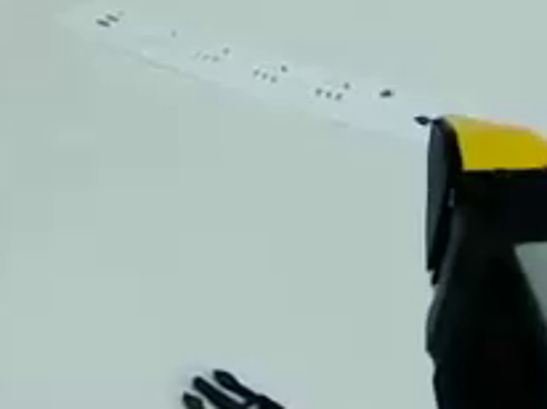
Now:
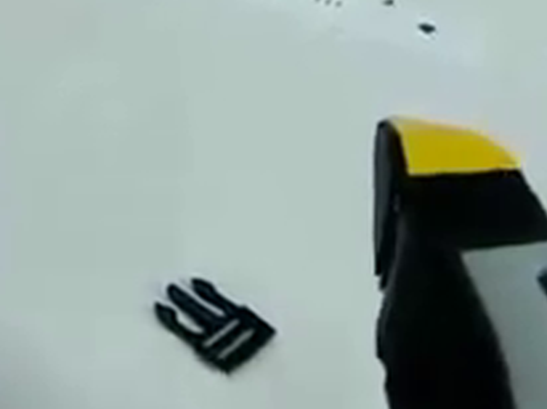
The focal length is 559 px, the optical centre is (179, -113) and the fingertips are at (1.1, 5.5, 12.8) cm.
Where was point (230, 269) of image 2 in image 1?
[248, 361]
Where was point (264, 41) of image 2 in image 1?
[271, 136]
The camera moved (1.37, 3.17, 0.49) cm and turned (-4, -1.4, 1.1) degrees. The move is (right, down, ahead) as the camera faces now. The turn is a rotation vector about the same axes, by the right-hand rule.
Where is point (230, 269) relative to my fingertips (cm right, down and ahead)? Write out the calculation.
Match in image 1: (248, 361)
Lens distortion: too large to triangulate
Depth by eye ≈ 13.8 cm
Right of the camera ≈ 1.5 cm
Down from the camera ≈ 11.4 cm
From the fingertips = (right, down, depth) - fingertips = (1.5, 11.4, 13.8) - (1.1, 5.5, 12.8) = (0.4, 5.9, 1.0) cm
Would closing now pinch that exact spot? no
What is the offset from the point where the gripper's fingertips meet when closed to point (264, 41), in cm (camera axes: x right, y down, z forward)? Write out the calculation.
Match in image 1: (271, 136)
Lens distortion: too large to triangulate
Depth by eye ≈ 26.9 cm
Right of the camera ≈ 4.2 cm
Down from the camera ≈ 7.7 cm
From the fingertips = (right, down, depth) - fingertips = (4.2, 7.7, 26.9) - (1.1, 5.5, 12.8) = (3.1, 2.2, 14.1) cm
Would closing now pinch that exact spot? no
